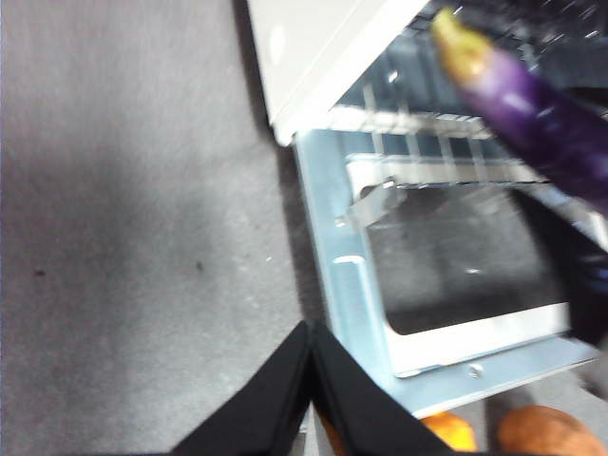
Seen from the gripper's frame, the fingertips reach the eggplant at 549,130 by moving 0.110 m to the right, 0.043 m up and 0.100 m forward.
